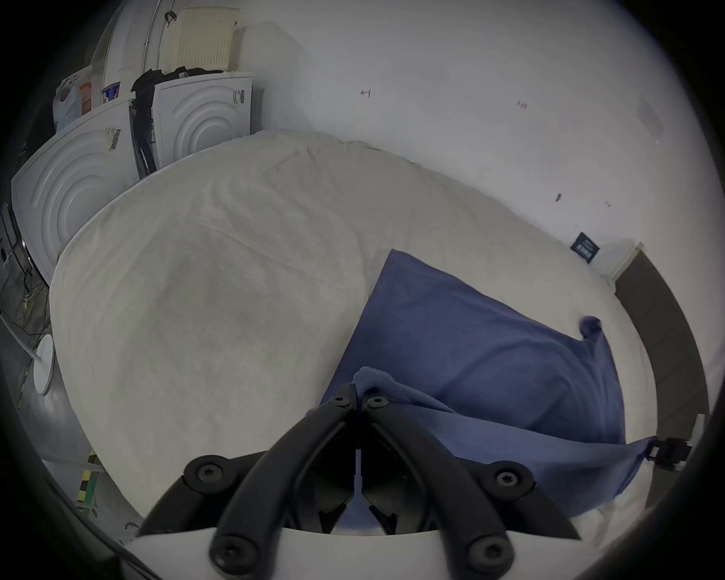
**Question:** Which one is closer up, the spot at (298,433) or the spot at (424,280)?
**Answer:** Between the spot at (298,433) and the spot at (424,280), the one that comes first in depth is the spot at (298,433).

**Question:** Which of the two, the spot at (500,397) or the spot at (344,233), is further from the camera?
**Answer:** Out of the spot at (500,397) and the spot at (344,233), the one further from the camera is the spot at (344,233).

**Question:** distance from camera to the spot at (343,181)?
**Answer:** The spot at (343,181) sits 18.2 in from the camera.

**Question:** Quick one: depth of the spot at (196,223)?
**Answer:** The camera depth at the spot at (196,223) is 11.0 in.

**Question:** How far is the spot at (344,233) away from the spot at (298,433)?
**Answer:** The distance of the spot at (344,233) from the spot at (298,433) is about 11.5 in.

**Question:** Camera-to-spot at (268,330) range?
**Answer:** The depth of the spot at (268,330) is 7.8 in.

